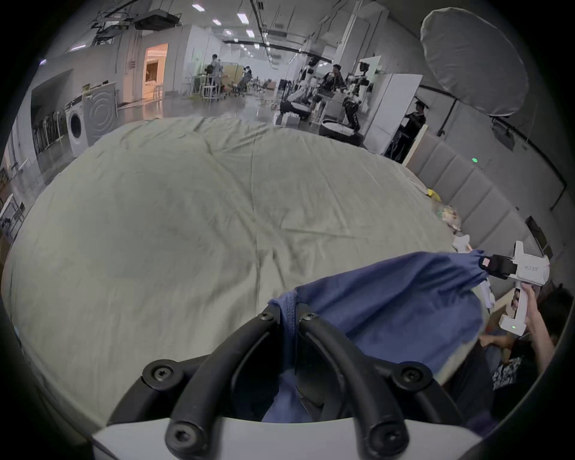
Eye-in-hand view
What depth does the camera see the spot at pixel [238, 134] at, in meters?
~0.584 meters.
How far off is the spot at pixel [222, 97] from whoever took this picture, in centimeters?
~394.2 centimeters.
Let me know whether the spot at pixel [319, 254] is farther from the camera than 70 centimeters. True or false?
False.
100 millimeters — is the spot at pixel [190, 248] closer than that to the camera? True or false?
False.
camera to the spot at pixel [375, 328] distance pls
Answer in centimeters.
~19.4 centimeters.
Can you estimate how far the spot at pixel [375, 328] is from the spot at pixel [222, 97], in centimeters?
~605.1 centimeters.
